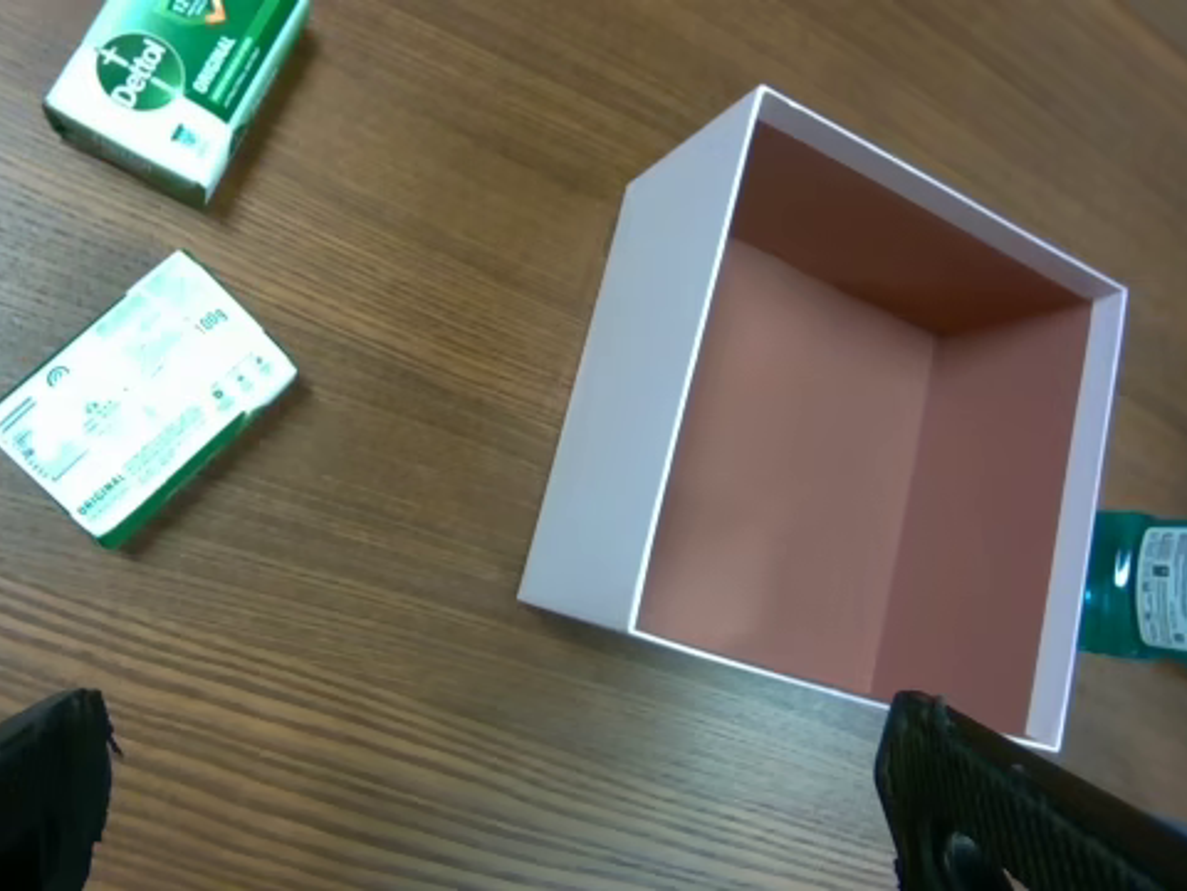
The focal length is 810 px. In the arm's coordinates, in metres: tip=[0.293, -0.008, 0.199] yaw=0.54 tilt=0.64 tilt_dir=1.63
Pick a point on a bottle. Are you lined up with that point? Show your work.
Bottle: pixel (1180, 577)
Spot straight below the gripper: (303, 592)
Offset right in the picture ≈ 0.399 m
Offset up in the picture ≈ 0.004 m
Picture right, in the arm's axes = (cos(yaw), sin(yaw)) = (cos(0.54), sin(0.54)) = (0.858, 0.514)
Picture up, in the arm's axes = (-sin(yaw), cos(yaw)) = (-0.514, 0.858)
Move = offset right × picture right + offset up × picture up = 0.399 × (0.858, 0.514) + 0.004 × (-0.514, 0.858) = (0.340, 0.209) m
Target = tip + move = (0.293, -0.008) + (0.340, 0.209) = (0.633, 0.201) m
Length of the move = √(0.340² + 0.209²) = 0.399 m
Lined up (within 0.02 m)? 0.399 ≥ 0.02, so no
